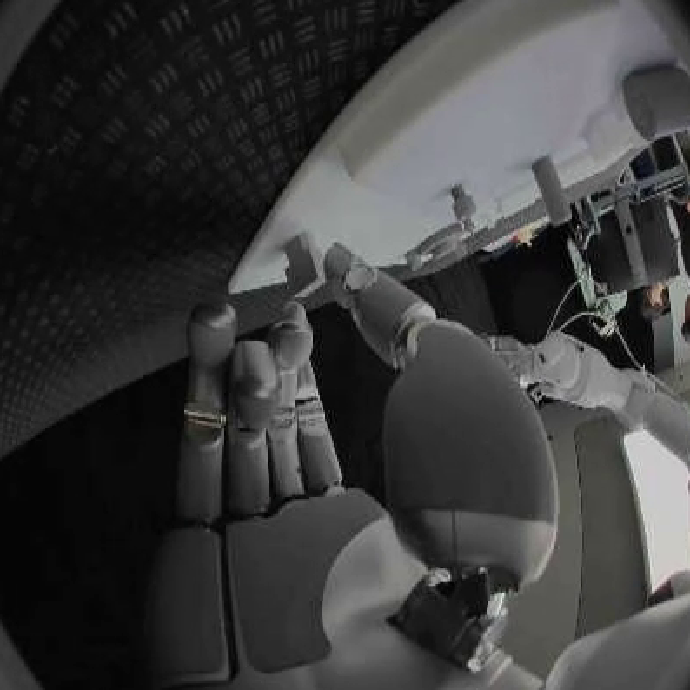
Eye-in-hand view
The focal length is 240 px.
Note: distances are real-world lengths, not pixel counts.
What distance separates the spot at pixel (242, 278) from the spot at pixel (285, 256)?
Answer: around 1.2 inches
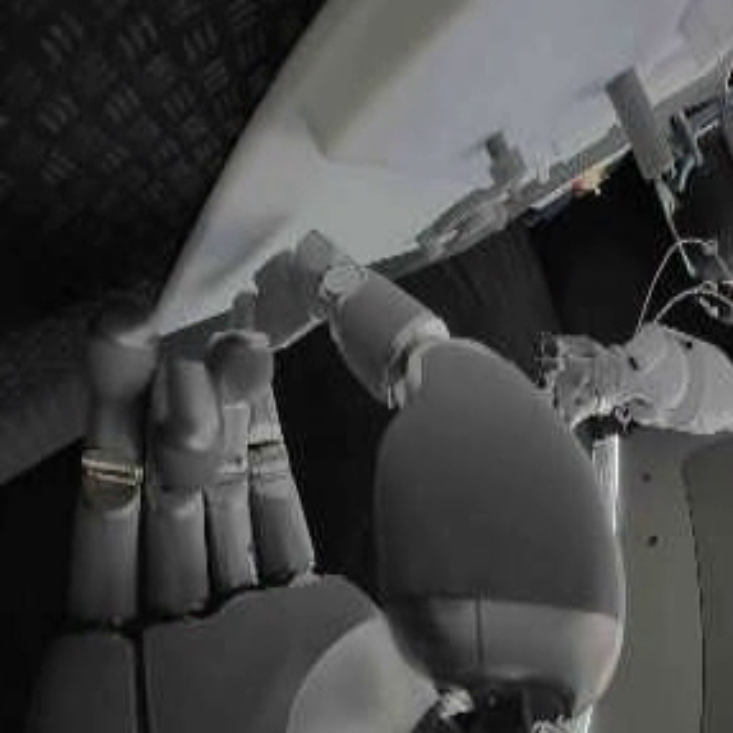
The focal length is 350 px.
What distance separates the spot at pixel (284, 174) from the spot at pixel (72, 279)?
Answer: around 2.5 inches
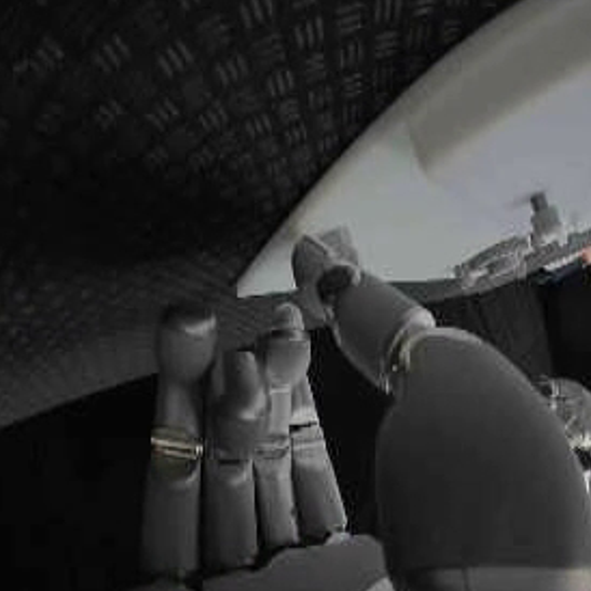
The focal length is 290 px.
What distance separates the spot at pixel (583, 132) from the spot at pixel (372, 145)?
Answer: around 2.6 inches
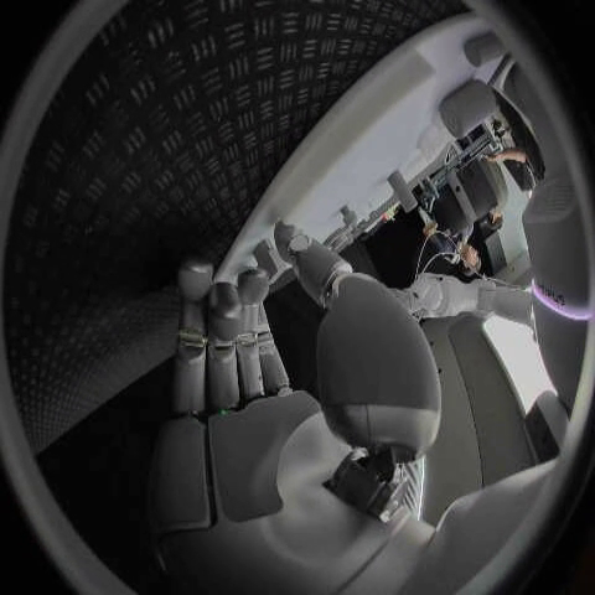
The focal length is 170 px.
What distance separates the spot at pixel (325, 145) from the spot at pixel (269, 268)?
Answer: around 3.0 inches
